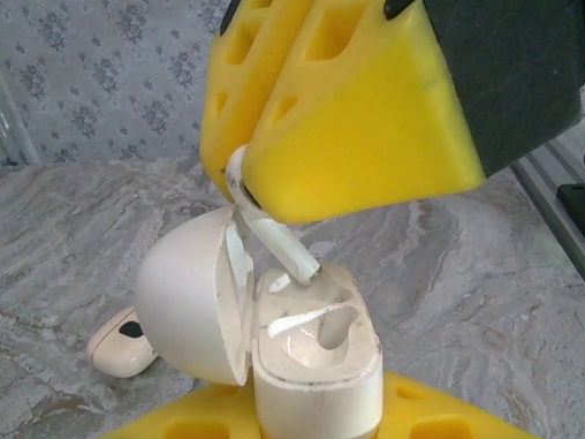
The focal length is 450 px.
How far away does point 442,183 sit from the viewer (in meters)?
0.064

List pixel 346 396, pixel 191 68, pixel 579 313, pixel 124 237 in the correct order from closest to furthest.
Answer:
pixel 346 396, pixel 579 313, pixel 124 237, pixel 191 68

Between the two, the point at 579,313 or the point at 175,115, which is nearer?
the point at 579,313

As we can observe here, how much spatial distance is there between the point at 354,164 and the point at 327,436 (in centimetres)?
3.7

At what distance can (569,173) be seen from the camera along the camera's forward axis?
1.530ft

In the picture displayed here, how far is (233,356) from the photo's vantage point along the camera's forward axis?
0.063 metres

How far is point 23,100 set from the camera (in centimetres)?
69.0

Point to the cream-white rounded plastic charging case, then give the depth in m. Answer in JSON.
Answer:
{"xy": [317, 379], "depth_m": 0.058}

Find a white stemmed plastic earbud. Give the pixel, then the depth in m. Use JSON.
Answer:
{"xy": [276, 241], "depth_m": 0.073}

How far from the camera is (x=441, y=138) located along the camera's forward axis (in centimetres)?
6.0

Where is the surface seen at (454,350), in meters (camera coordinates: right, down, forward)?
(0.104, 0.085, 0.286)

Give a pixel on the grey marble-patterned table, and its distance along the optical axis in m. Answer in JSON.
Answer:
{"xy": [40, 265], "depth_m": 0.417}

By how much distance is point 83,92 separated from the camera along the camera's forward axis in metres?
0.671

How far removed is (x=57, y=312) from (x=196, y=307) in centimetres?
35.0

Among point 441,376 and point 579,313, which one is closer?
point 441,376

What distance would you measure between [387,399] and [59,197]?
21.76 inches

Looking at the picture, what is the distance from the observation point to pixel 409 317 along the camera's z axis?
0.315 metres

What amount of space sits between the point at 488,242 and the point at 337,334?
35.3 cm

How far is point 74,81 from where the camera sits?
663 mm

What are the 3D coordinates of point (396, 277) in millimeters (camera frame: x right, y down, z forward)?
(83, 46, 354)
